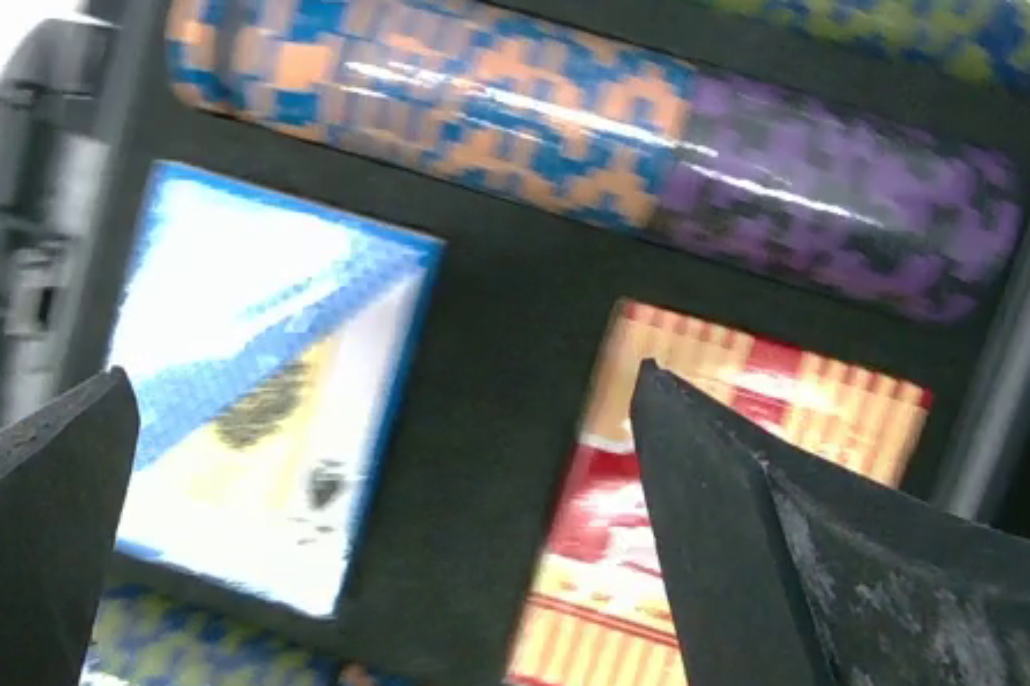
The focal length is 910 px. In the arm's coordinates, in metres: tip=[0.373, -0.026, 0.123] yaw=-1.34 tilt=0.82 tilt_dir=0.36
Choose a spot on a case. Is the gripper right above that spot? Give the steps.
Case: pixel (476, 458)
Where the gripper would land: (429, 344)
Gap right in the picture ≈ 0.010 m
Gap up in the picture ≈ -0.026 m
Picture right, in the arm's axes = (cos(yaw), sin(yaw)) = (cos(-1.34), sin(-1.34)) = (0.229, -0.973)
Picture up, in the arm's axes = (-sin(yaw), cos(yaw)) = (0.973, 0.229)
Move = gap right × picture right + gap up × picture up = 0.010 × (0.229, -0.973) + (-0.026) × (0.973, 0.229) = (-0.023, -0.016) m
Goal = tip + move = (0.373, -0.026) + (-0.023, -0.016) = (0.350, -0.042) m
Length of the move = √((-0.023)² + (-0.016)²) = 0.028 m
Lined up (within 0.02 m)? 0.028 ≥ 0.02, so no
